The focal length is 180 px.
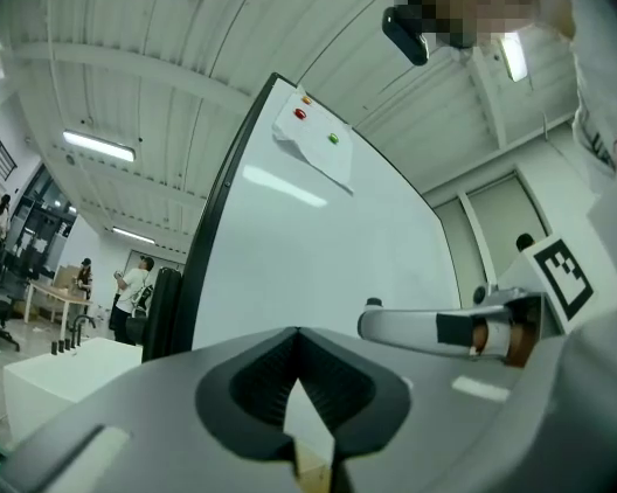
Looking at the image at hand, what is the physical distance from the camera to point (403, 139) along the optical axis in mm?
1525

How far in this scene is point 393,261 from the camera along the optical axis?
370mm

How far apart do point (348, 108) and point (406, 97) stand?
0.513m

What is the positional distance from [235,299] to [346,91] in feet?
5.608

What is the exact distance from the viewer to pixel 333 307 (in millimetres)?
226

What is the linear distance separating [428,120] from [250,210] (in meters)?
2.001

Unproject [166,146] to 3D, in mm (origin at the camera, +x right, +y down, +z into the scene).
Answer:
(-1658, -1184, 1544)

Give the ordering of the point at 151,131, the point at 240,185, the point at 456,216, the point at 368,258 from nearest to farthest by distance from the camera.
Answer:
the point at 240,185
the point at 368,258
the point at 151,131
the point at 456,216

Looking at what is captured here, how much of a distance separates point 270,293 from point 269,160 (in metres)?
0.183

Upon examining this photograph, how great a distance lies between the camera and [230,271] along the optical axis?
160mm

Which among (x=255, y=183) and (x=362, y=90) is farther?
(x=362, y=90)

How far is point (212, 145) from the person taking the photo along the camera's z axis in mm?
1631

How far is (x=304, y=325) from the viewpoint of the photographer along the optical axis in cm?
19.2

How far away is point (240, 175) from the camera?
19.7 centimetres

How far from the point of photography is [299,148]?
0.903 ft

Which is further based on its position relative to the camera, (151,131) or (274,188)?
(151,131)

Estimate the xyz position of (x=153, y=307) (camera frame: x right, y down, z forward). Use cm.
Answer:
(-11.7, 4.7, 10.3)

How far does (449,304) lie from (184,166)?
2819 mm

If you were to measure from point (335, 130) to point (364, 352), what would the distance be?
48.4 cm

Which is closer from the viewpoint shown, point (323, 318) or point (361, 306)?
point (323, 318)

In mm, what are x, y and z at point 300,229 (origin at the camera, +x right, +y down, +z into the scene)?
(-10, -22, 231)

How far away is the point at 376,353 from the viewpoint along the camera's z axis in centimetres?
7.0

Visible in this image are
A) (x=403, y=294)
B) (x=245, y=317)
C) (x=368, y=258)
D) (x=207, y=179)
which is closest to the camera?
(x=245, y=317)
